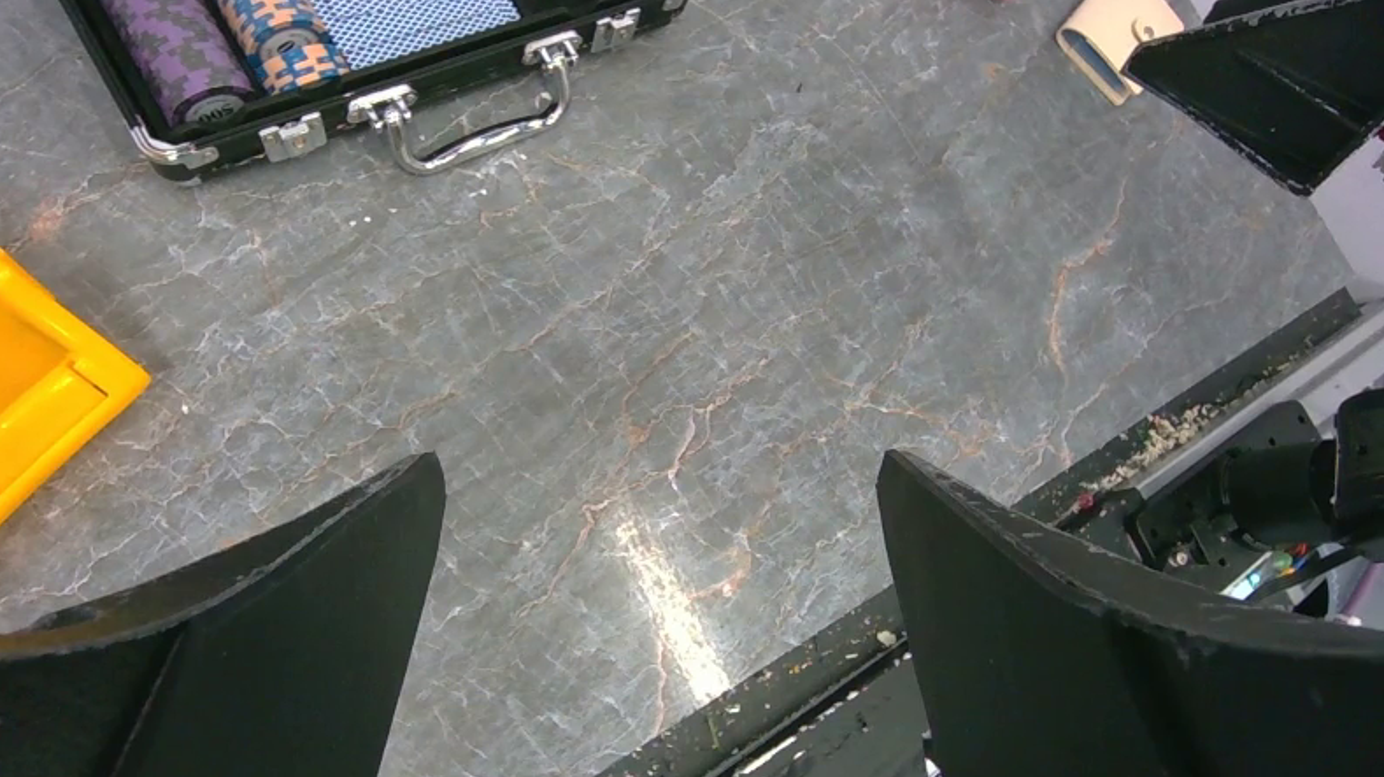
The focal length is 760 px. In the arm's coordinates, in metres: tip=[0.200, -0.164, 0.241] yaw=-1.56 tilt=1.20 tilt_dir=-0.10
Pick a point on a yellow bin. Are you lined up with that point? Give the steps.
Yellow bin: at (4, 423)
Where the gripper would land if lowered straight down: (523, 551)
Error right in the image: about -0.196 m
Error up in the image: about 0.037 m
Image right, in the arm's axes = (cos(yaw), sin(yaw)) = (cos(-1.56), sin(-1.56)) = (0.011, -1.000)
Image up, in the arm's axes = (-sin(yaw), cos(yaw)) = (1.000, 0.011)
Move = error right * image right + error up * image up = -0.196 * (0.011, -1.000) + 0.037 * (1.000, 0.011) = (0.035, 0.196) m
New position = tip + move = (0.200, -0.164) + (0.035, 0.196) = (0.235, 0.032) m
Distance to move = sqrt(0.035^2 + 0.196^2) = 0.199 m
Lined up (within 0.02 m)? 0.199 >= 0.02, so no
